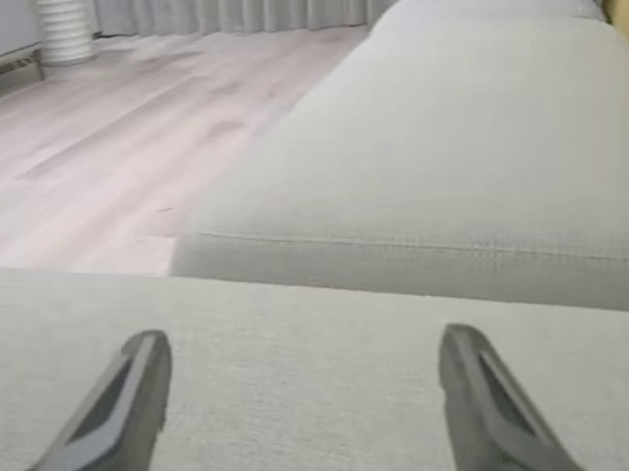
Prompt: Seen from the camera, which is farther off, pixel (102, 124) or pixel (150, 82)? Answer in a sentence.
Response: Of pixel (102, 124) and pixel (150, 82), the one with the larger depth is pixel (150, 82).

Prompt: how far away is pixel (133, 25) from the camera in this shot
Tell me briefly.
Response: The distance between the lens and pixel (133, 25) is 418.4 centimetres.

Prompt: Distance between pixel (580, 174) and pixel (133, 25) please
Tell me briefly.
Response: Going straight from pixel (580, 174) to pixel (133, 25) covers 395.5 centimetres.

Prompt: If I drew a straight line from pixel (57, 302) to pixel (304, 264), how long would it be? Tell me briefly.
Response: The distance from pixel (57, 302) to pixel (304, 264) is 24.2 centimetres.

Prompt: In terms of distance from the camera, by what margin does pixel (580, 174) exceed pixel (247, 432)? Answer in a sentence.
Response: Taking pixel (247, 432) as the reference, pixel (580, 174) is farther away by 34.4 centimetres.

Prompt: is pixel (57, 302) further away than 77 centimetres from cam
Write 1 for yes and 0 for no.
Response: 0

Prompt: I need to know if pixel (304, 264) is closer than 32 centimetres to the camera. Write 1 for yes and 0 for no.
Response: 0

